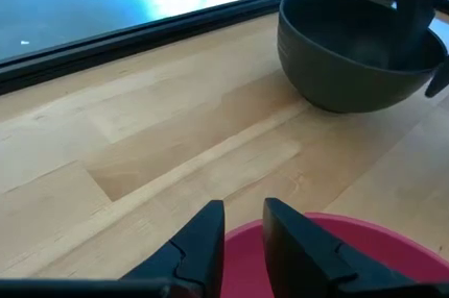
<question>Viewed in portrait after a clockwise quarter-turn, does the black bowl at pixel (335, 25) lie toward the bottom or top? Answer in JSON.</question>
<answer>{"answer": "bottom"}</answer>
<question>Sweeping sideways from the photo's centre, which direction gets you to the edge without ever passing the black bowl at pixel (335, 25), left or right? Answer in JSON.</question>
<answer>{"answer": "left"}</answer>
